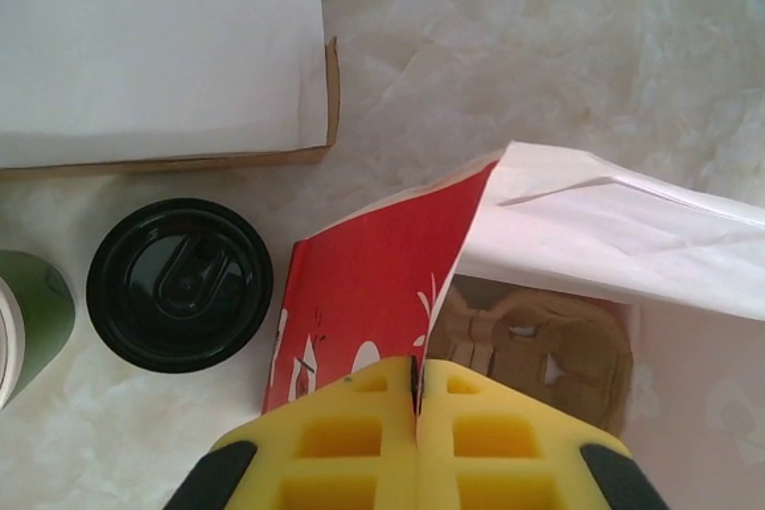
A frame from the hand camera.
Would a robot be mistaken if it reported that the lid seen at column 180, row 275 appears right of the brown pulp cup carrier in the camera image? yes
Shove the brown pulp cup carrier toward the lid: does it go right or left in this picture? left
